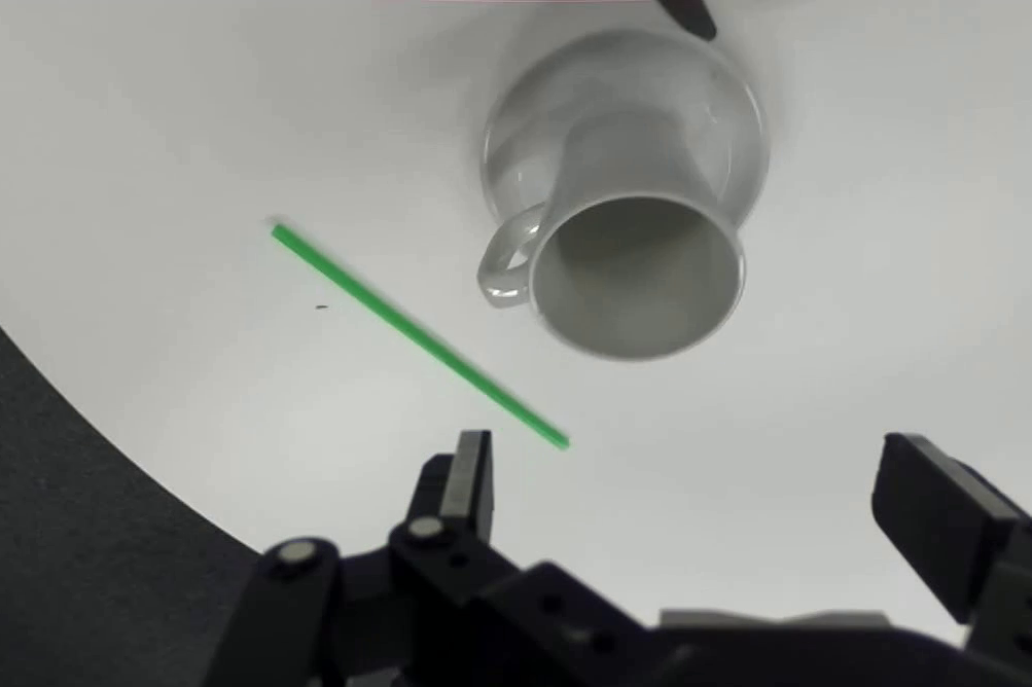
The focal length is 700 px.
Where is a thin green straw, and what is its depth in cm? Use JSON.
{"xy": [285, 234], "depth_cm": 40.8}
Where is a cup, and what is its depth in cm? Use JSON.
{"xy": [628, 279], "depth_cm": 34.8}
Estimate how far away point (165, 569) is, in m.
2.00
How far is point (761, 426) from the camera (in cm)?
50.9
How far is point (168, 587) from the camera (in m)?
2.07
